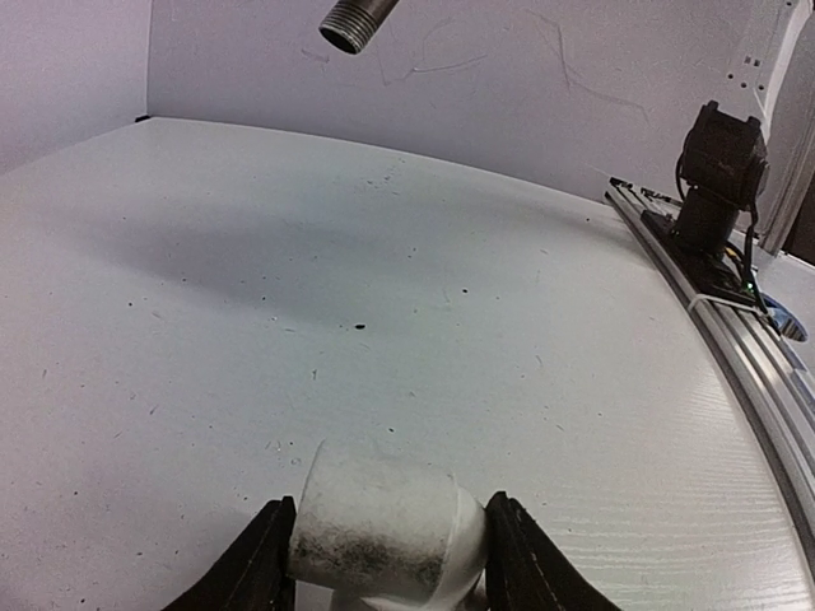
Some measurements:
How far left/right, up/down and in/out from the fingertips is the threaded stem, in m?
Answer: 0.018 m left / 0.118 m up / 0.106 m forward
What's the camera's distance to the white fitting, in m?
Answer: ~0.077 m
